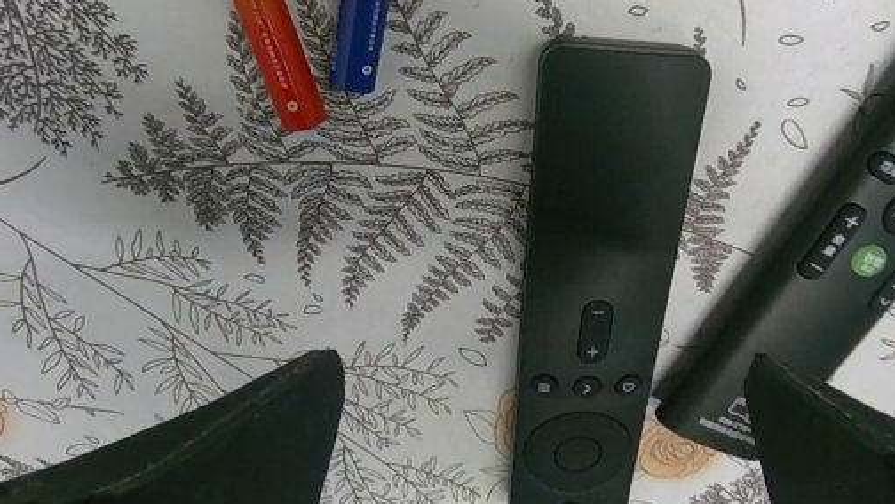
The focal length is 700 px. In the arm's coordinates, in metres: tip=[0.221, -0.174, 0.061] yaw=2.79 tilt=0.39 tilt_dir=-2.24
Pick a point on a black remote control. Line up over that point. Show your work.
Black remote control: pixel (622, 105)
Spot straight below the gripper: (529, 296)
Gap right in the picture ≈ 0.021 m
Gap up in the picture ≈ 0.048 m
Picture right, in the arm's axes = (cos(yaw), sin(yaw)) = (cos(2.79), sin(2.79)) = (-0.939, 0.344)
Picture up, in the arm's axes = (-sin(yaw), cos(yaw)) = (-0.344, -0.939)
Move = gap right * picture right + gap up * picture up = 0.021 * (-0.939, 0.344) + 0.048 * (-0.344, -0.939) = (-0.036, -0.038) m
Target = tip + move = (0.221, -0.174) + (-0.036, -0.038) = (0.185, -0.212) m
Distance to move = sqrt((-0.036)^2 + (-0.038)^2) = 0.052 m
Lined up to begin with (within 0.02 m)? 0.052 >= 0.02, so no
